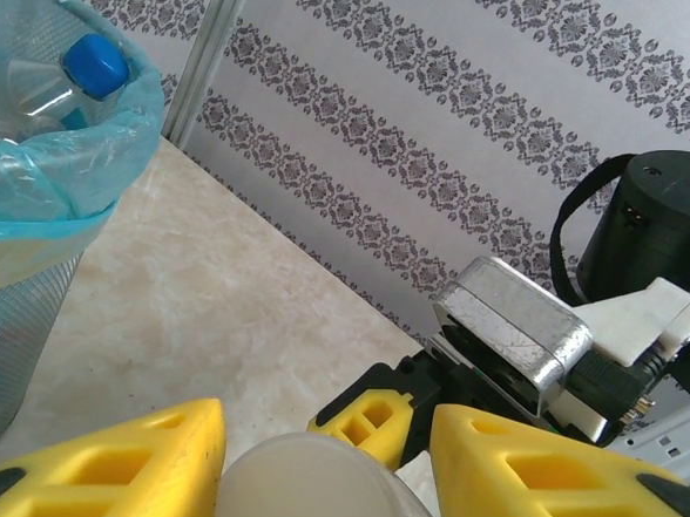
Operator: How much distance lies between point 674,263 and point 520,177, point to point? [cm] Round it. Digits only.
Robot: 54
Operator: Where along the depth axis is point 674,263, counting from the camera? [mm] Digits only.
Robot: 176
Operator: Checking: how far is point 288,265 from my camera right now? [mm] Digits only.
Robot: 715
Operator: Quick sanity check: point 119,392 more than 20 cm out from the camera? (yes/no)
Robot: yes
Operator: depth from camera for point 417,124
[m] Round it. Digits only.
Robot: 0.71
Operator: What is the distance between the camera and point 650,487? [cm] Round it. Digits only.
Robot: 6
